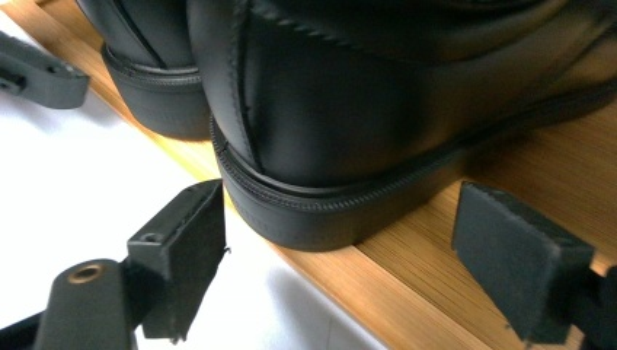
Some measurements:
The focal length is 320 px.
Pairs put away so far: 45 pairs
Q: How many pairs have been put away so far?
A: 45 pairs
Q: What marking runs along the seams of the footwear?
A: Lines of stitching
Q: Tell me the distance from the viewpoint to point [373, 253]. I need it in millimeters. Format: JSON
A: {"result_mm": 127}
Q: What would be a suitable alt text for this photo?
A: A robot gripper reaches toward black shoes on a wooden surface.
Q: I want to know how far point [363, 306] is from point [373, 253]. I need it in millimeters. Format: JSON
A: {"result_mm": 22}
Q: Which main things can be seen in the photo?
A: Black shoes, a wooden surface, gripper fingers, a pale floor
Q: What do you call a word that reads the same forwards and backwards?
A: A palindrome
